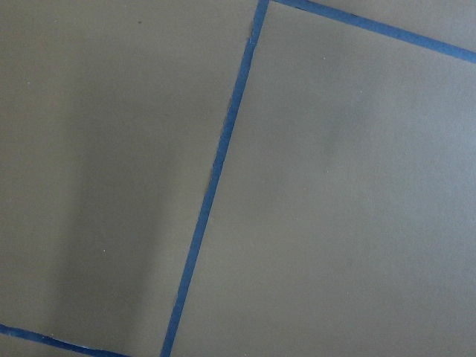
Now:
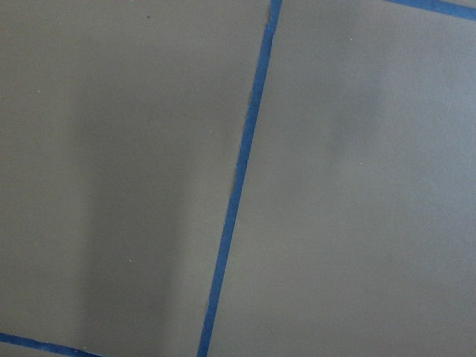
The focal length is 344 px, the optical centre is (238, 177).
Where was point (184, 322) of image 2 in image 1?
[152, 313]
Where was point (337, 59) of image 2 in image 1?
[310, 75]
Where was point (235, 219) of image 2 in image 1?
[208, 217]
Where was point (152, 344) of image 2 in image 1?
[119, 334]
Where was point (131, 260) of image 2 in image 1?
[105, 250]
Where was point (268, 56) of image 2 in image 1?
[248, 67]
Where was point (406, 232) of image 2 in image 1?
[365, 238]
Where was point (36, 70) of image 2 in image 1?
[28, 62]
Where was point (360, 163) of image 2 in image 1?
[326, 172]
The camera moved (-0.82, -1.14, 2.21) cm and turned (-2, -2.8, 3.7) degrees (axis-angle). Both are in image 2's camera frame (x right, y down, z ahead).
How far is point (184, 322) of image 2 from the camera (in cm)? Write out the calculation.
Same point in image 1: (152, 313)
Lens distortion: small
Corrected for the turn = (152, 313) rotated by (2, 2.8, -3.7) degrees = (179, 303)
Parallax in y = 303 − 322 = -19 px
Pixels from centre = 303 − 177 = 126 px
Depth = (focal length × move down − pixels from centre × move ahead) / parallax = (344 × (-1.14) − 126 × 2.21) / (-19) = (-392.16 − 278.46) / (-19) = -670.62 / (-19) = 35.3 cm
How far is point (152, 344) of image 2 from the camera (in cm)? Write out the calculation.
Same point in image 1: (119, 334)
Lens distortion: small
Corrected for the turn = (119, 334) rotated by (2, 2.8, -3.7) degrees = (149, 324)
Parallax in y = 324 − 344 = -20 px
Pixels from centre = 324 − 177 = 147 px
Depth = (focal length × move down − pixels from centre × move ahead) / parallax = (344 × (-1.14) − 147 × 2.21) / (-20) = (-392.16 − 324.87) / (-20) = -717.03 / (-20) = 35.9 cm
